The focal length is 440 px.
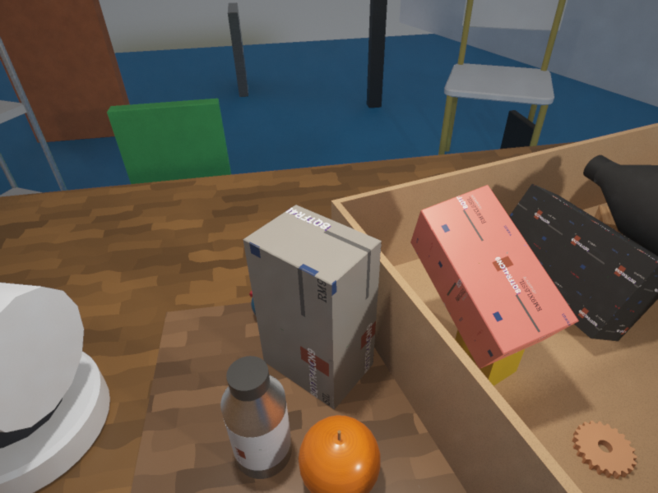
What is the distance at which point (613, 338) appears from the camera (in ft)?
1.511

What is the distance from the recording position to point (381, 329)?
1.449ft

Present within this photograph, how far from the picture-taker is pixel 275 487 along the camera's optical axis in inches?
14.24

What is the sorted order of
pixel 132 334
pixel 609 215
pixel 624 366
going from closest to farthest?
1. pixel 624 366
2. pixel 132 334
3. pixel 609 215

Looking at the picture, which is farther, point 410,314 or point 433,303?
point 433,303

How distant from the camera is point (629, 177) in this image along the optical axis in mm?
474

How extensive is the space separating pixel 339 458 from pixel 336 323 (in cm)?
9.7

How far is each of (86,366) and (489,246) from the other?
1.260ft

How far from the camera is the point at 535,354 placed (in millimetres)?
459

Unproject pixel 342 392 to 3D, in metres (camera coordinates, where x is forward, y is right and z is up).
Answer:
(0.416, 0.013, -0.137)

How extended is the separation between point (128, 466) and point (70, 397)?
8.1 cm

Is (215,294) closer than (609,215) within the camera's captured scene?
Yes

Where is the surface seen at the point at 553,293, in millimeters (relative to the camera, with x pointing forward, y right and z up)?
(354, 179, -38)

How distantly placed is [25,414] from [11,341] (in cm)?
6.1

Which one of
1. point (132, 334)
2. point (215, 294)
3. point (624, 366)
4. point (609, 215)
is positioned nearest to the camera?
point (624, 366)

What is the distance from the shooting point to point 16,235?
65.1cm

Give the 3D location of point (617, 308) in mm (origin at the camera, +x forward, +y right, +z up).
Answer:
(423, 275, -59)

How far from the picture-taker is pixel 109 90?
2.525 m

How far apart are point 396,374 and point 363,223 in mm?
172

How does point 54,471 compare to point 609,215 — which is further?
point 609,215

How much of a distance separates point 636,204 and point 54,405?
0.573 m

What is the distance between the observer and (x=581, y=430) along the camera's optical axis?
38.5 centimetres

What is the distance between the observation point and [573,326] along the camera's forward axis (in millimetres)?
488
